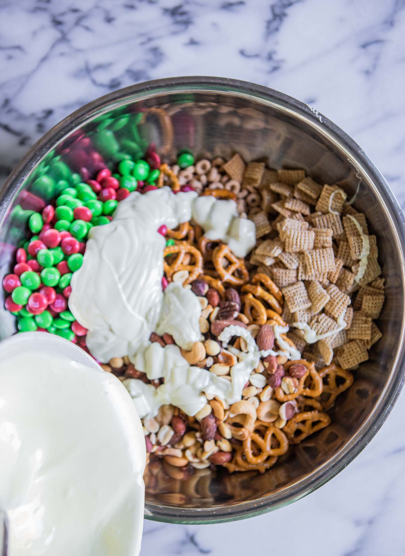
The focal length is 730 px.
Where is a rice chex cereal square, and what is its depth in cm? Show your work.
Position in the image: (336, 302)
Edges: (334, 284), (337, 319)
Size in pixels = sqrt((337 - 334)**2 + (319 - 284)**2) = 35 px
Actual size ~ 2.4 cm
Distance = focal length * actual size / size in pixels = 730 * 2.4 / 35 = 50.1 cm
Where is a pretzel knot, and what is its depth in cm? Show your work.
Position in the image: (246, 465)
Edges: (224, 464), (273, 464)
Size in pixels = 273 - 224 = 49 px
Actual size ~ 3.4 cm
Distance = focal length * actual size / size in pixels = 730 * 3.4 / 49 = 50.7 cm
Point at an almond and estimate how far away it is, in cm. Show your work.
Position in the image: (223, 325)
Edges: (211, 328), (243, 322)
Size in pixels = sqrt((243 - 211)**2 + (328 - 322)**2) = 33 px
Actual size ~ 2.3 cm
Distance = focal length * actual size / size in pixels = 730 * 2.3 / 33 = 50.9 cm
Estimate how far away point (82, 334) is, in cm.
50.3
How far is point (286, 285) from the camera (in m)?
0.52
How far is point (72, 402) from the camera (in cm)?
39.5
